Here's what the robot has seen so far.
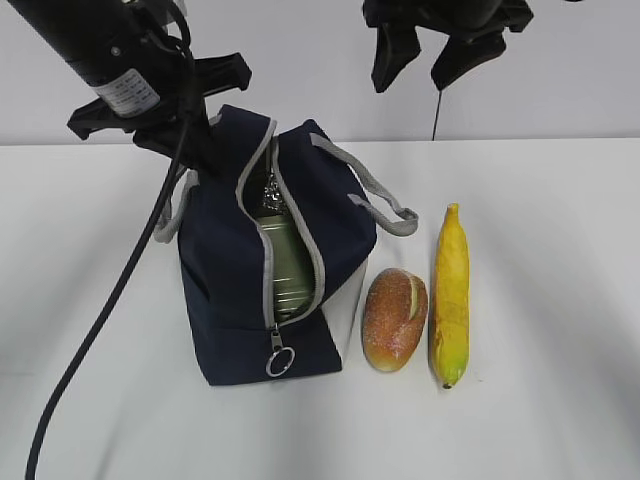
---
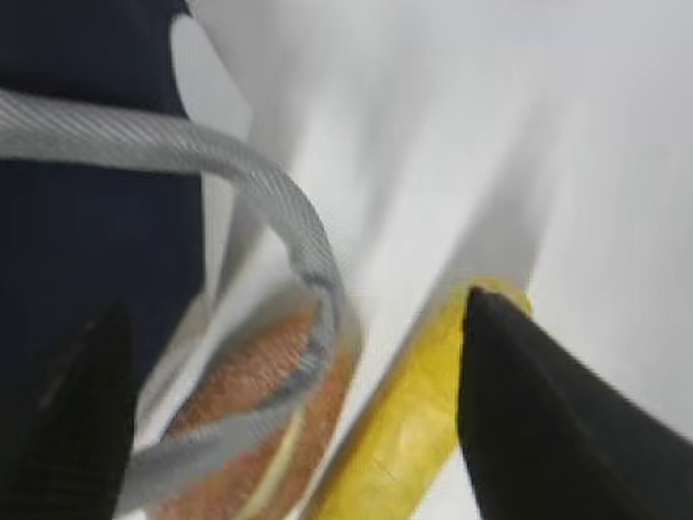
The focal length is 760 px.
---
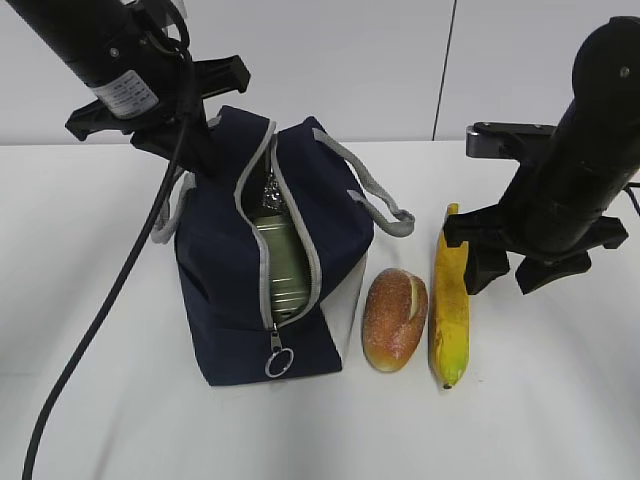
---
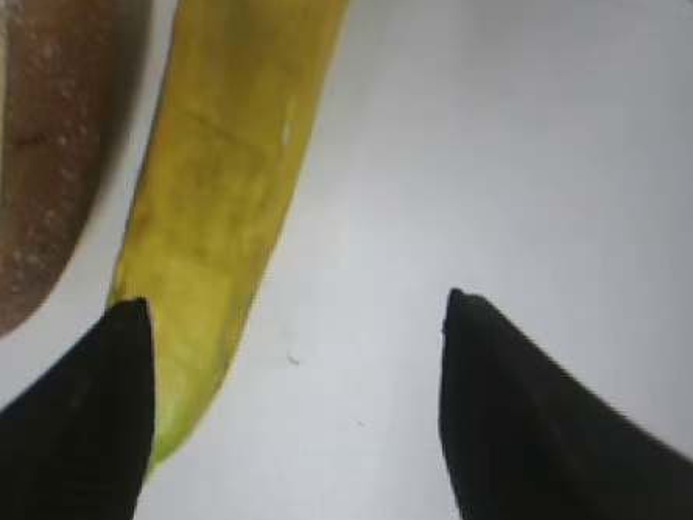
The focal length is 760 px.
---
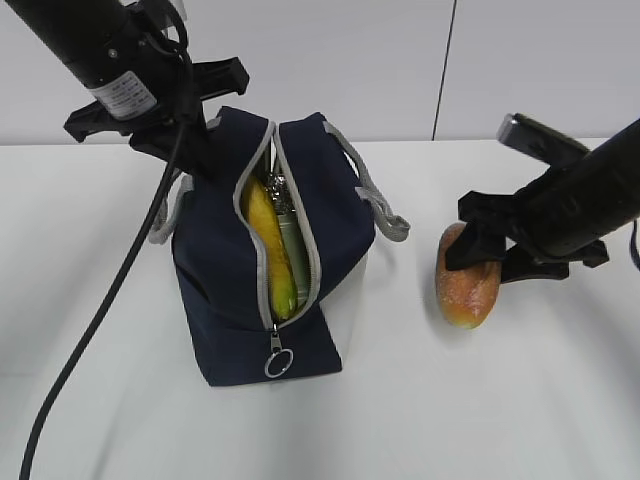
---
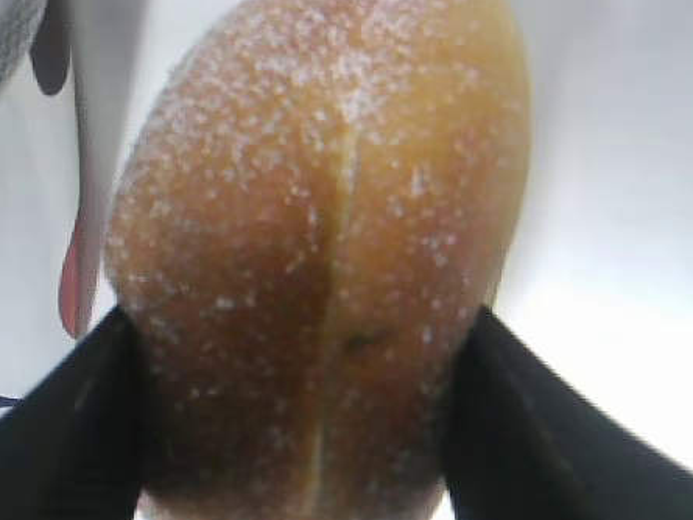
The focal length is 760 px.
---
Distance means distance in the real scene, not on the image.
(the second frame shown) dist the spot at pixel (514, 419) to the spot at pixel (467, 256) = 25.2 cm
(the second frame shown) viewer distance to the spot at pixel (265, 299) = 36.3 cm
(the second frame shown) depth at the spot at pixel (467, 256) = 34.9 cm
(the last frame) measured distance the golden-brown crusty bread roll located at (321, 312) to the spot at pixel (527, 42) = 11.2 cm
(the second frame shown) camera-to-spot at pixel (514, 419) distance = 10.0 cm
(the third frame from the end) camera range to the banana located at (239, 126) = 17.1 cm
